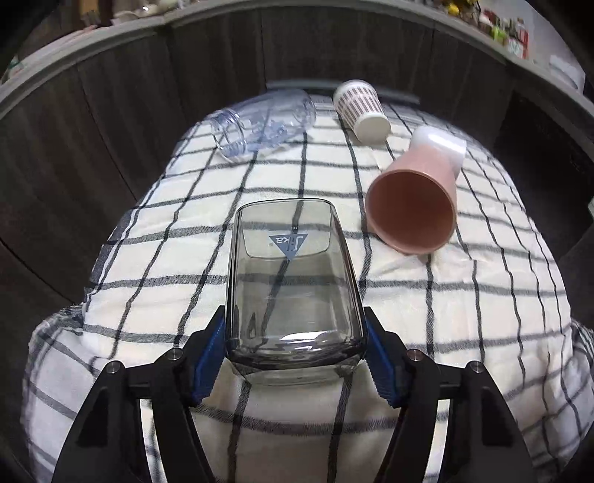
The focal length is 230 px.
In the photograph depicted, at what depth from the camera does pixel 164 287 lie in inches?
6.39

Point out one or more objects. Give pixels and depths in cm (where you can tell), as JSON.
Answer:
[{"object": "checked cloth", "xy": [464, 297], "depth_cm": 15.2}, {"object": "clear glass cup", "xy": [293, 282]}]

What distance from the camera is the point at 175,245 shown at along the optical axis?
0.610 feet

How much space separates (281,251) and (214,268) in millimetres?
83

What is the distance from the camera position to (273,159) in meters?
0.257

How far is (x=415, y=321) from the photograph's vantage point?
0.472ft

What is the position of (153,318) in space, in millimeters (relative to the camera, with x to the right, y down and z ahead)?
(-110, 51, 147)

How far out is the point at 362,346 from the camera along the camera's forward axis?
0.090 meters

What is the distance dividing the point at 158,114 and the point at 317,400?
3.128ft

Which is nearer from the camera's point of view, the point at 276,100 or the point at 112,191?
the point at 276,100

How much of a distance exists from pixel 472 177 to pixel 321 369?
34.2 cm

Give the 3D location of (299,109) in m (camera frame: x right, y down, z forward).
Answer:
(0.006, -0.174, 0.240)

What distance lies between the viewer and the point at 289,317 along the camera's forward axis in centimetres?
9.5

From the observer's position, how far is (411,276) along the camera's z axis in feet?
0.543

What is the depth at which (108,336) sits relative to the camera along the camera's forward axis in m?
0.134

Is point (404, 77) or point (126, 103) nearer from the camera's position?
point (126, 103)

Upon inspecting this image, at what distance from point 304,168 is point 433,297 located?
18.7 centimetres

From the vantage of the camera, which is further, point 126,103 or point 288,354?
point 126,103
